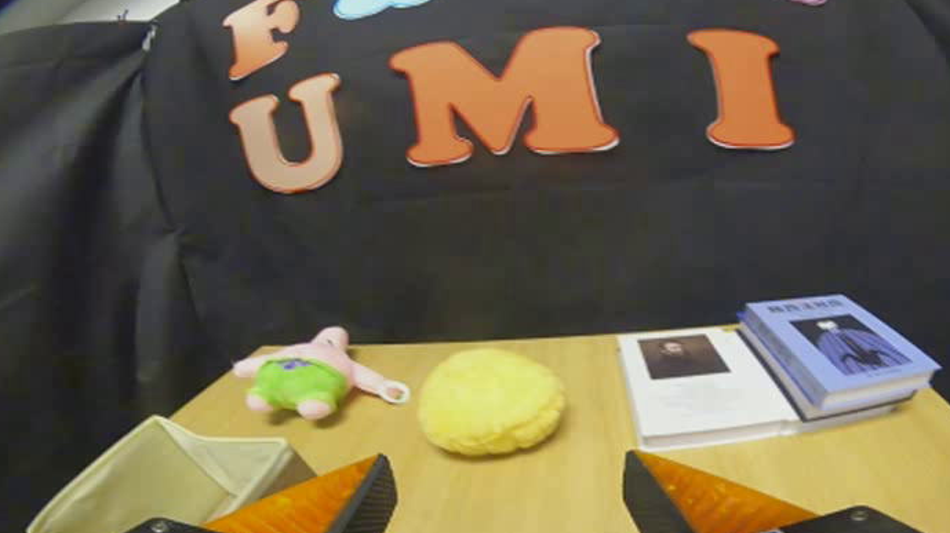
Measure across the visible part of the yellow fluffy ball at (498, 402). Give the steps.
Real size ≈ 15.1 cm
Edge pixels: (418, 402), (564, 402)
Apparent size = 564 - 418 = 146 px
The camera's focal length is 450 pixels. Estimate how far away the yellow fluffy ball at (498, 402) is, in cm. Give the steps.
Depth = focal length × real size / apparent size = 450 × 15.1 / 146 = 46.5 cm
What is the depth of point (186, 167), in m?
0.794
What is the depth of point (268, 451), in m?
0.293
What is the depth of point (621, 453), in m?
0.448
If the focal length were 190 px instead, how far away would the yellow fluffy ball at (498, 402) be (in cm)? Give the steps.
Depth = focal length × real size / apparent size = 190 × 15.1 / 146 = 19.7 cm
